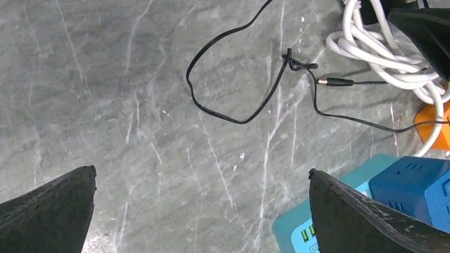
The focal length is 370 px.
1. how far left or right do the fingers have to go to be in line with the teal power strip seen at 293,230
7.6 centimeters to the right.
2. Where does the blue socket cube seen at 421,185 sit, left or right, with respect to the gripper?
Right.
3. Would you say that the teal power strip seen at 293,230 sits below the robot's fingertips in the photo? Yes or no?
Yes.
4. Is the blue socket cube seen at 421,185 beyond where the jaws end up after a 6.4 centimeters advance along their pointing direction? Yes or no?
Yes.
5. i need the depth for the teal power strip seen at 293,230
Around 33.4 centimeters.
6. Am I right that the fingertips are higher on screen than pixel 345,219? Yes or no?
Yes.
